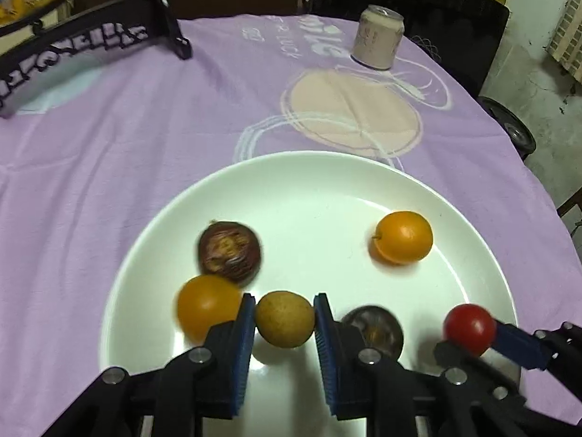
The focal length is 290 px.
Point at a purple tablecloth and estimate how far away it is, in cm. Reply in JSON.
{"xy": [47, 235], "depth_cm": 16.9}
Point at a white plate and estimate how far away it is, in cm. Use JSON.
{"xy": [330, 164], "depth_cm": 19.9}
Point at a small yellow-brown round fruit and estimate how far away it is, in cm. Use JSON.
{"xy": [284, 317], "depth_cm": 10.9}
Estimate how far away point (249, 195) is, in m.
0.186
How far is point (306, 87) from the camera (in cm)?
30.2
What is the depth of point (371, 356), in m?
0.077
